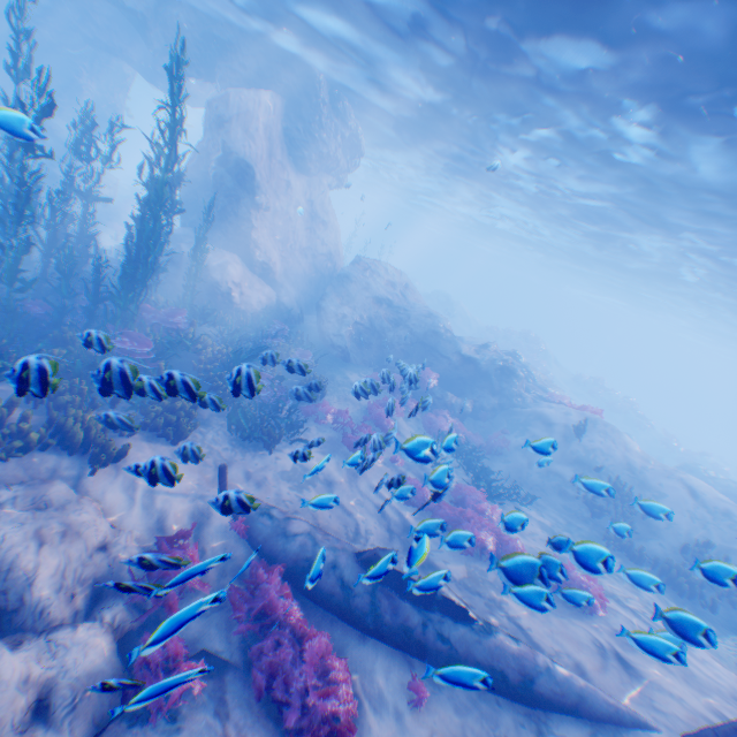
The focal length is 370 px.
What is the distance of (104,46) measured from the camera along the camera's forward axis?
20.0 meters

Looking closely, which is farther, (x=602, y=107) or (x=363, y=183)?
(x=363, y=183)

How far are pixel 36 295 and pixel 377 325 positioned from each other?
43.5 feet

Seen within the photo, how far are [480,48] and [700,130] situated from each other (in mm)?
6687

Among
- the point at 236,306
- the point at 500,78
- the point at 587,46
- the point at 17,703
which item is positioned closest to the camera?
the point at 17,703

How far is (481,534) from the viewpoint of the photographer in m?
9.75

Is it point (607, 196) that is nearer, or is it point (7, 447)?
point (7, 447)

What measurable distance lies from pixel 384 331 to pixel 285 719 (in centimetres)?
1564

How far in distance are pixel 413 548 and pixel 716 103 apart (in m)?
12.9

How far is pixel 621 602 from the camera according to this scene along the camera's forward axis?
9258 millimetres

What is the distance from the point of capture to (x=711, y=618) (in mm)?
10422

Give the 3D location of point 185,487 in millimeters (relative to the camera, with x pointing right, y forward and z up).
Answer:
(-4021, 8117, -2625)

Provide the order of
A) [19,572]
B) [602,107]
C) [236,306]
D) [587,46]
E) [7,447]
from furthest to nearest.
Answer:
[236,306]
[602,107]
[587,46]
[7,447]
[19,572]

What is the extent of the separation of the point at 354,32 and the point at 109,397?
14.8 m

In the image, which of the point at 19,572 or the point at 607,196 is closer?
the point at 19,572

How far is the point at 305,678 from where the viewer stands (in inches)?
215

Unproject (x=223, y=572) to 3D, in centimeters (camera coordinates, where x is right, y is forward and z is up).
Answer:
(-271, 691, -383)

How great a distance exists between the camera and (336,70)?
680 inches

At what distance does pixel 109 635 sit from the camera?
5.29 metres

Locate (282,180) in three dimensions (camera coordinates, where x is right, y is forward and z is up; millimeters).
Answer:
(-4336, 18625, 9516)

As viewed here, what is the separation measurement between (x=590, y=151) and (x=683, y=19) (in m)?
7.39

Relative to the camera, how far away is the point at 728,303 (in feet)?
90.8

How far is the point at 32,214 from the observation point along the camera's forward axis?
839 centimetres
